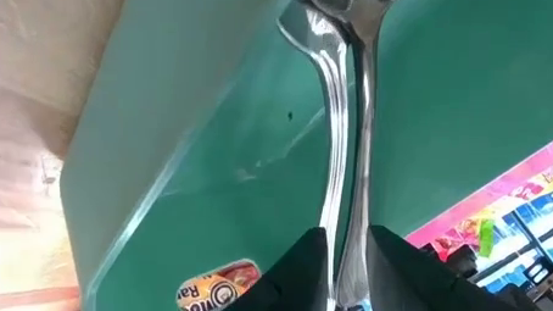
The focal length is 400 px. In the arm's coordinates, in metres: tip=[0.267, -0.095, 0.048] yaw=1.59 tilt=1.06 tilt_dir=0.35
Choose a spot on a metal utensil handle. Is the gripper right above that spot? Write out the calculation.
Metal utensil handle: pixel (342, 135)
Going straight down, the gripper lands at: (325, 201)
Gap right in the image ≈ 0.011 m
Gap up in the image ≈ 0.016 m
Image right, in the arm's axes = (cos(yaw), sin(yaw)) = (cos(1.59), sin(1.59)) = (-0.019, 1.000)
Image up, in the arm's axes = (-sin(yaw), cos(yaw)) = (-1.000, -0.019)
Move = gap right × image right + gap up × image up = 0.011 × (-0.019, 1.000) + 0.016 × (-1.000, -0.019) = (-0.016, 0.011) m
New position = tip + move = (0.267, -0.095) + (-0.016, 0.011) = (0.251, -0.084) m
Distance to move = √((-0.016)² + 0.011²) = 0.019 m
Lined up (within 0.02 m)? 0.019 < 0.02, so yes
